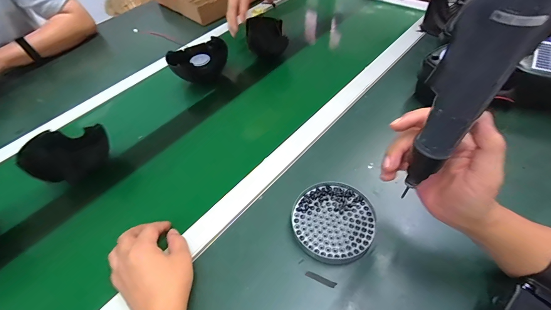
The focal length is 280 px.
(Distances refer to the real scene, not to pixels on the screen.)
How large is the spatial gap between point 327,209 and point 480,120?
0.727 ft

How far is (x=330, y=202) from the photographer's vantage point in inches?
16.34

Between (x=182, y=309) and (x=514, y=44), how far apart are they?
0.364 meters

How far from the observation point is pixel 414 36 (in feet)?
2.409

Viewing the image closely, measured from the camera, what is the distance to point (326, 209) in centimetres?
40.8

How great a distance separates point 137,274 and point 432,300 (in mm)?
346

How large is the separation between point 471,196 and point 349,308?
0.188 meters

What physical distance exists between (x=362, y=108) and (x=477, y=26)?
0.438 metres

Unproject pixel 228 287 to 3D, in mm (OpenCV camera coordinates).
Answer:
(-59, 168, 358)

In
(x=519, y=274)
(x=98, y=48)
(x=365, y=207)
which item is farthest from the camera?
(x=98, y=48)

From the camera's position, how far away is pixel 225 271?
369 millimetres

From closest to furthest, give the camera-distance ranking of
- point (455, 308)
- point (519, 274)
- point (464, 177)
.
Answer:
point (464, 177), point (519, 274), point (455, 308)

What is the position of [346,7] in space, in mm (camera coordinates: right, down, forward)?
(290, -603, 1158)

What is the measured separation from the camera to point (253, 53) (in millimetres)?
703

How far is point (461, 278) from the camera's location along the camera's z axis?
0.348 meters

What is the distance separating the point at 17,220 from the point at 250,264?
416 mm

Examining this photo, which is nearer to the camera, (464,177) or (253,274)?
(464,177)

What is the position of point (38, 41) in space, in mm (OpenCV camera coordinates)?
(-638, -307, 761)

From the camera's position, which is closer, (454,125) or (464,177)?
(454,125)

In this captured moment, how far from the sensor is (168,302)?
0.305 metres

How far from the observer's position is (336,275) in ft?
1.178

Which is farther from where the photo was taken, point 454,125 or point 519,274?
point 519,274

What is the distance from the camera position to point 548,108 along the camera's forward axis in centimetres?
47.4
